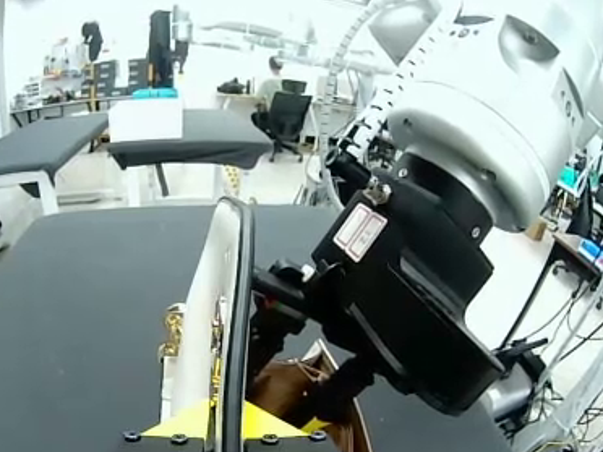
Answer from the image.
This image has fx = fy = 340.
Where along the depth axis is pixel (x=73, y=117), counting from the camera? Round it.
approximately 7 ft

Which would the camera see as farther away: pixel (x=86, y=38) or pixel (x=514, y=271)?
pixel (x=86, y=38)

Estimate the distance that separates pixel (x=161, y=230) and pixel (x=514, y=271). Round it.
approximately 11 ft

Going by depth from the camera, is pixel (x=125, y=26) the nearer one relative to pixel (x=161, y=230)? Yes or no?
no

Could you estimate how far pixel (x=83, y=217) is from the camera? Round it.
approximately 2 ft

How far is it from pixel (x=51, y=12) over to pixel (x=86, y=38)? Round it.
approximately 3 ft

Depth estimate for pixel (x=51, y=12), please. Round it.
approximately 12 ft

